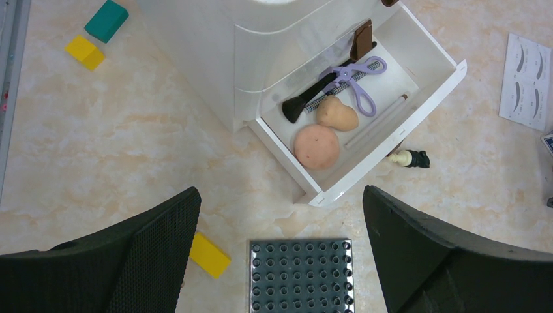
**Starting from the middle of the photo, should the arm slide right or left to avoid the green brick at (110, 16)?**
right

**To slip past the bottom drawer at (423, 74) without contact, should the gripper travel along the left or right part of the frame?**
left

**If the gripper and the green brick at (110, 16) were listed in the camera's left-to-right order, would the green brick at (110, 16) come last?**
no

